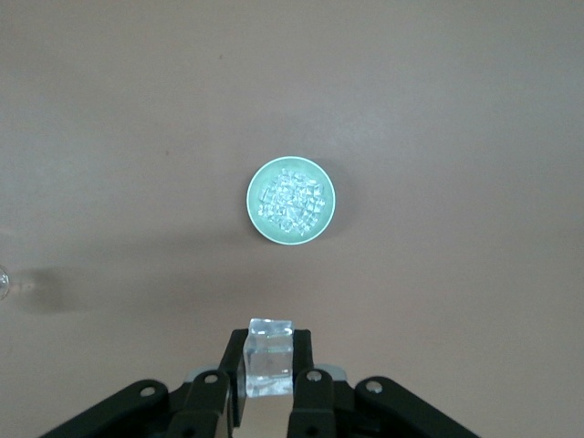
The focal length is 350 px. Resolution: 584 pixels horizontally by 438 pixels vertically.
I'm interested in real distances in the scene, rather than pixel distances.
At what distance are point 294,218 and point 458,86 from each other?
33.9cm

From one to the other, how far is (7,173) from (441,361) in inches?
31.87

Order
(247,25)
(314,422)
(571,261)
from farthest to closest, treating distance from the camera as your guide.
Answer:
(571,261) > (247,25) > (314,422)

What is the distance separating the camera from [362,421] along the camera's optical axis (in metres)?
0.104

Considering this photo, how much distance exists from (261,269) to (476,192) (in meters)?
0.383

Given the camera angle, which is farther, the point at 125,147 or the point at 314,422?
the point at 125,147

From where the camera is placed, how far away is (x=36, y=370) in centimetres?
62.7

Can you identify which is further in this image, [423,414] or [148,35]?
[148,35]

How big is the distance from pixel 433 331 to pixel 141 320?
513 millimetres

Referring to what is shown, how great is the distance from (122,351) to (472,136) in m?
0.703

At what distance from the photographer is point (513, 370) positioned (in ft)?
2.062

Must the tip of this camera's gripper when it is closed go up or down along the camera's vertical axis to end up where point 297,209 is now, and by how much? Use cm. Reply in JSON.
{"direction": "up", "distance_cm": 7.7}

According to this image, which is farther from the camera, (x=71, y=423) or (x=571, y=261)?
(x=571, y=261)

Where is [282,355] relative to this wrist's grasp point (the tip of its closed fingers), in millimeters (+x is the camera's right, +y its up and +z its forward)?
(6, 8, -28)

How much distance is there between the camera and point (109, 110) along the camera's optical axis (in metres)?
0.567

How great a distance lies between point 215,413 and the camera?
0.308ft

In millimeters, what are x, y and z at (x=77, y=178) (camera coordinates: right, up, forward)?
(-360, 70, 582)

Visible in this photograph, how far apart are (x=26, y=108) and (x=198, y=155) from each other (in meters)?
0.288

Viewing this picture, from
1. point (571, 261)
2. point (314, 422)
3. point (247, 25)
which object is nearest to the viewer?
point (314, 422)

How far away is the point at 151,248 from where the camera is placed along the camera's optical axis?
23.53 inches

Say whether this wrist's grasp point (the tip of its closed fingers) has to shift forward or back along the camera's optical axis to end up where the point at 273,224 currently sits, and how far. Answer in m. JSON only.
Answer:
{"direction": "forward", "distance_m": 0.403}

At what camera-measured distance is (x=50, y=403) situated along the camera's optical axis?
636 mm

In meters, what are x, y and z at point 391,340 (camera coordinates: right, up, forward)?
(0.171, -0.212, 0.620)

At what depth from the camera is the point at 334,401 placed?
10.7 cm

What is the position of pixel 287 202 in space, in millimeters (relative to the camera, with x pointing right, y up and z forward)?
(-10, 29, 564)

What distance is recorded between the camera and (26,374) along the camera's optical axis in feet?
2.061

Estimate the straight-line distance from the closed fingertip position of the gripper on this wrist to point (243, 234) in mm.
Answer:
438
